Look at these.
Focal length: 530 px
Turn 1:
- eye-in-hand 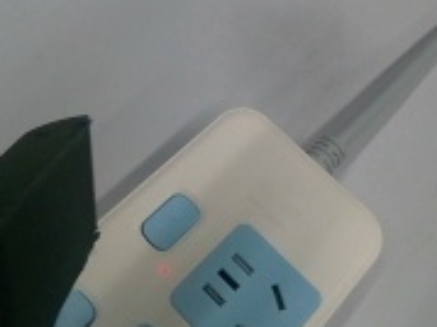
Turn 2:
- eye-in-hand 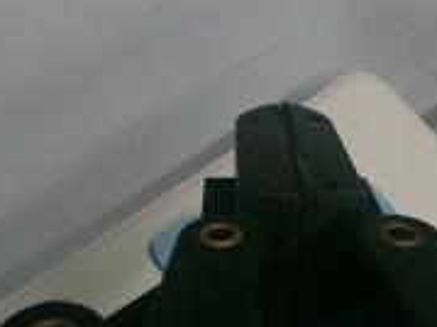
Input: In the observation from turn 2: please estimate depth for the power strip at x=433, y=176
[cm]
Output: Approx. 17.1 cm.
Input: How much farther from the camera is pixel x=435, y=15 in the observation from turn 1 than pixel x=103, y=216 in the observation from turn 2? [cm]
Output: 6.6 cm.
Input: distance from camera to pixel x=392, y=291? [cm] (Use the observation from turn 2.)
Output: Approx. 6.3 cm.
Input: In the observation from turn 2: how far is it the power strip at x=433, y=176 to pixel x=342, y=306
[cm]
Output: Approx. 10.4 cm.
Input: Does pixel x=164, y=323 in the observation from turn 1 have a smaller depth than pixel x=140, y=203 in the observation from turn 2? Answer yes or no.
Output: Yes.
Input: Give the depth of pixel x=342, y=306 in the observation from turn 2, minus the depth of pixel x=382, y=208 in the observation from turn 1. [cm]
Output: -12.9 cm.
